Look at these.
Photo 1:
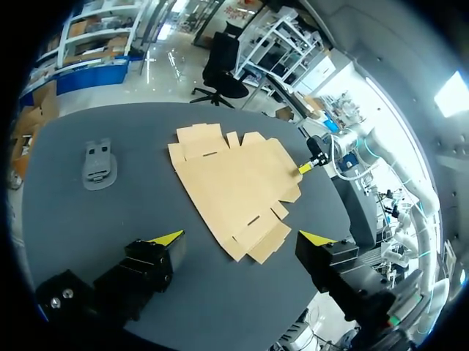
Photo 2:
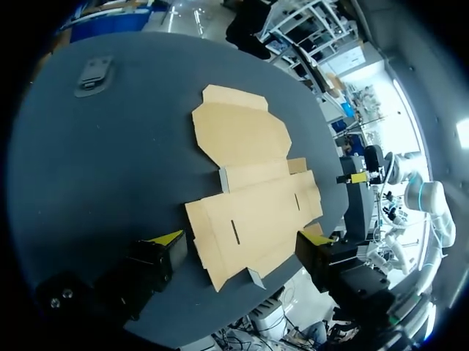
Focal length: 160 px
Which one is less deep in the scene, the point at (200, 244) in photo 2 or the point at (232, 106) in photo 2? point at (200, 244) in photo 2
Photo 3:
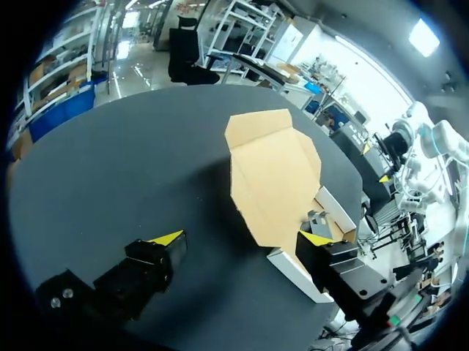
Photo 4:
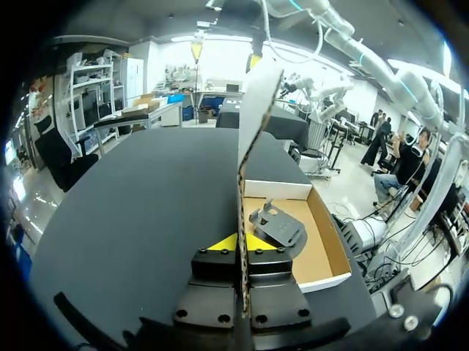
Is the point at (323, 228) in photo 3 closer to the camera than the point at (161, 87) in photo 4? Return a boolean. true
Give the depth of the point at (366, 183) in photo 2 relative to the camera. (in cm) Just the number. 122.6
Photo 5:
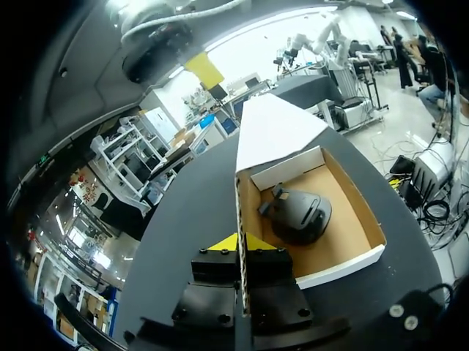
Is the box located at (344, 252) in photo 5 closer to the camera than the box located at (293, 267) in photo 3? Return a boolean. true
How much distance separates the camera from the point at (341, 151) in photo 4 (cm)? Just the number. 300.7
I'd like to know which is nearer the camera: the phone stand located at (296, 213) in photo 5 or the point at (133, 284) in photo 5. phone stand located at (296, 213) in photo 5
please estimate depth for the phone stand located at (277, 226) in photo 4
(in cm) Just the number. 24.2
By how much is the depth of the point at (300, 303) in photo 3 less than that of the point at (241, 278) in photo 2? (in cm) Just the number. 5.3
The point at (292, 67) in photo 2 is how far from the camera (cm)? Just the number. 268.7
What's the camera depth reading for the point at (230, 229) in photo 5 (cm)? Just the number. 28.2
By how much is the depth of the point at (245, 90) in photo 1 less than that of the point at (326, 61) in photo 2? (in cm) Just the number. 73.9
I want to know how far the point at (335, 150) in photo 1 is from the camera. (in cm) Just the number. 50.4
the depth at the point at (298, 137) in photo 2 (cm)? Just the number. 44.2
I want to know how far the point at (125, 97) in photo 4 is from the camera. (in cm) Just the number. 233.5
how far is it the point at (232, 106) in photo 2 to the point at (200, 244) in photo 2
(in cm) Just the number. 27.6
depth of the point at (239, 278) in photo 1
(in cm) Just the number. 25.8
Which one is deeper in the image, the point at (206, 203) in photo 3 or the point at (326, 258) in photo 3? point at (206, 203) in photo 3
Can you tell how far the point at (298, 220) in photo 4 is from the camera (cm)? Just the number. 25.7
